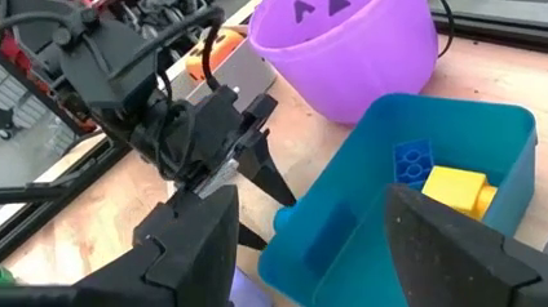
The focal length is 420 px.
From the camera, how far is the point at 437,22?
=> 460 millimetres
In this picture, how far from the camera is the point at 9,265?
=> 629 millimetres
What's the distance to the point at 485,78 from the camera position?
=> 394 millimetres
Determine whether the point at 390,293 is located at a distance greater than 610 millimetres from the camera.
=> nope
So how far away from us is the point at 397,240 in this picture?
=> 97 millimetres
